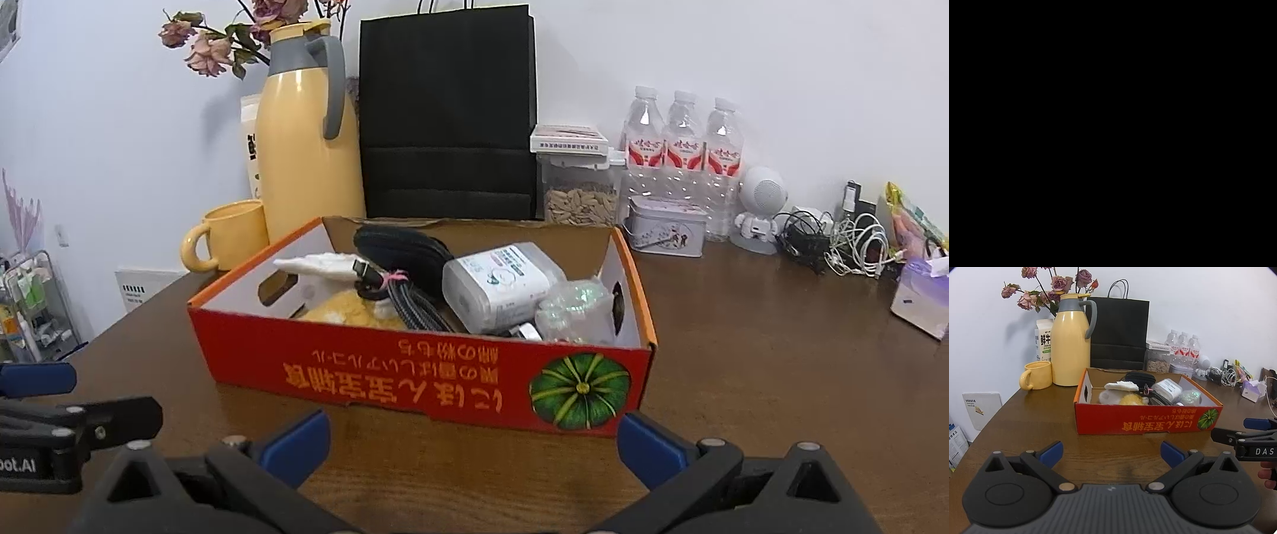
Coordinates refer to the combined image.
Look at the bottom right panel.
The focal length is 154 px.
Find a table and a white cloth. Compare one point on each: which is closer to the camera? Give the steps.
Table: pixel (1035, 431), depth ≈ 28.9 cm
White cloth: pixel (1121, 386), depth ≈ 32.3 cm
Compare the depths: 28.9 < 32.3
Closer to the camera: table
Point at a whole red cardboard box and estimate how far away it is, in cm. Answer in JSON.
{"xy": [1146, 420], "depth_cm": 28.1}
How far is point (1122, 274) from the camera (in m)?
0.519
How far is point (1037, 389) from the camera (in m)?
0.466
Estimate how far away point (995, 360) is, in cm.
66.2
